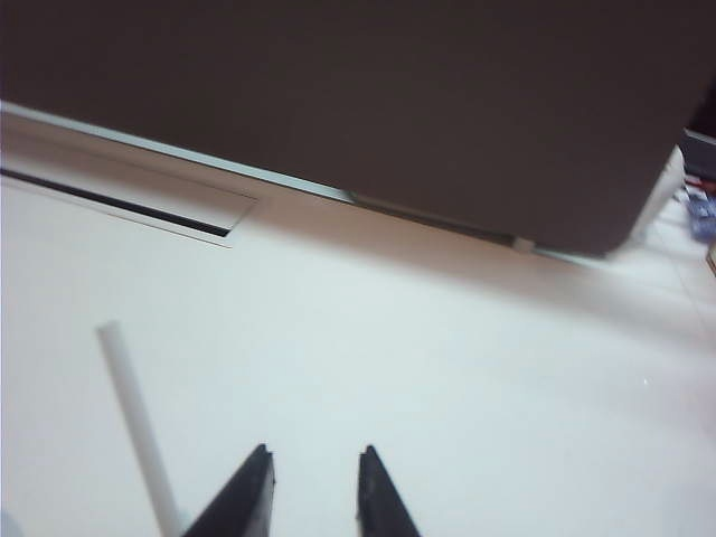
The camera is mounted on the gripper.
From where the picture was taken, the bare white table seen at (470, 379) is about 43.1 centimetres away.
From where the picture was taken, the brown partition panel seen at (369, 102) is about 55.1 centimetres away.
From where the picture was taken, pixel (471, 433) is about 38.7 centimetres away.
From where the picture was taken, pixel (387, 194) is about 61.3 centimetres away.
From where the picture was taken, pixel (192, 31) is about 55.3 centimetres away.
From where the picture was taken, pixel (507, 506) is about 34.4 centimetres away.
